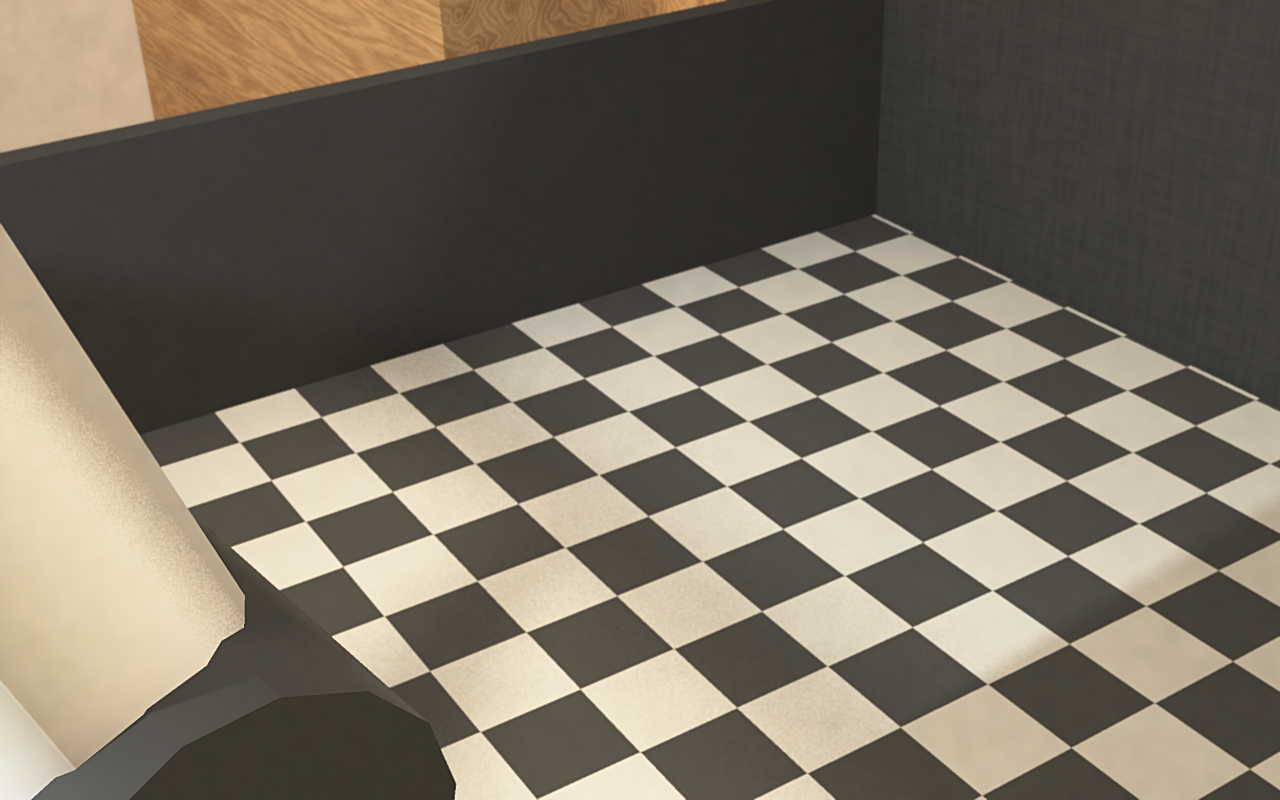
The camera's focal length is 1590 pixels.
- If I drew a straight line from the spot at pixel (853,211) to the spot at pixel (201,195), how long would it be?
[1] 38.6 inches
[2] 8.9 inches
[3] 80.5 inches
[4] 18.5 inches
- [4]
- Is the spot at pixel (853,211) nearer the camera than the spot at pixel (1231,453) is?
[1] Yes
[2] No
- [2]
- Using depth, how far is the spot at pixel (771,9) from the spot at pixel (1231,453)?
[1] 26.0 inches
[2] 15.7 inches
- [2]
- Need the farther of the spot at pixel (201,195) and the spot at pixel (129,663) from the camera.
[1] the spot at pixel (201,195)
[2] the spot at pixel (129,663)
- [1]
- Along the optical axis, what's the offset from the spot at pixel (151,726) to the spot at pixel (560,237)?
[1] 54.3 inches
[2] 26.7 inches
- [2]
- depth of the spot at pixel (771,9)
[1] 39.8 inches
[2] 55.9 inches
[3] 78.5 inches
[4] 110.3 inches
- [1]
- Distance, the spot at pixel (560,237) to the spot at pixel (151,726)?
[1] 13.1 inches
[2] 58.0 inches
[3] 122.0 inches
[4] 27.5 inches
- [4]
